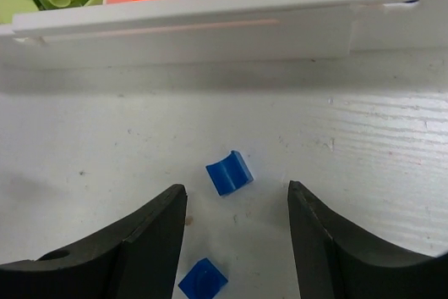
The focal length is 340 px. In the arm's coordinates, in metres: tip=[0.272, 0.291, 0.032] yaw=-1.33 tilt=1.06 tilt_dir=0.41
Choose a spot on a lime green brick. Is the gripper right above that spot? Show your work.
Lime green brick: at (13, 0)
Spot straight below the gripper: (241, 190)
Error right in the image ≈ -0.105 m
Error up in the image ≈ 0.094 m
Image right, in the arm's axes = (cos(yaw), sin(yaw)) = (cos(-1.33), sin(-1.33)) = (0.238, -0.971)
Image up, in the arm's axes = (-sin(yaw), cos(yaw)) = (0.971, 0.238)
Move = error right * image right + error up * image up = -0.105 * (0.238, -0.971) + 0.094 * (0.971, 0.238) = (0.066, 0.124) m
Goal = tip + move = (0.272, 0.291) + (0.066, 0.124) = (0.338, 0.415) m
Distance to move = sqrt(0.066^2 + 0.124^2) = 0.140 m
Lined up (within 0.02 m)? 0.140 >= 0.02, so no
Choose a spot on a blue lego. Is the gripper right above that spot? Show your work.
Blue lego: at (204, 280)
Spot straight below the gripper: (241, 190)
Error right in the image ≈ -0.018 m
Error up in the image ≈ -0.041 m
Image right, in the arm's axes = (cos(yaw), sin(yaw)) = (cos(-1.33), sin(-1.33)) = (0.238, -0.971)
Image up, in the arm's axes = (-sin(yaw), cos(yaw)) = (0.971, 0.238)
Move = error right * image right + error up * image up = -0.018 * (0.238, -0.971) + (-0.041) * (0.971, 0.238) = (-0.044, 0.008) m
Goal = tip + move = (0.272, 0.291) + (-0.044, 0.008) = (0.228, 0.299) m
Distance to move = sqrt((-0.044)^2 + 0.008^2) = 0.045 m
Lined up (within 0.02 m)? 0.045 >= 0.02, so no
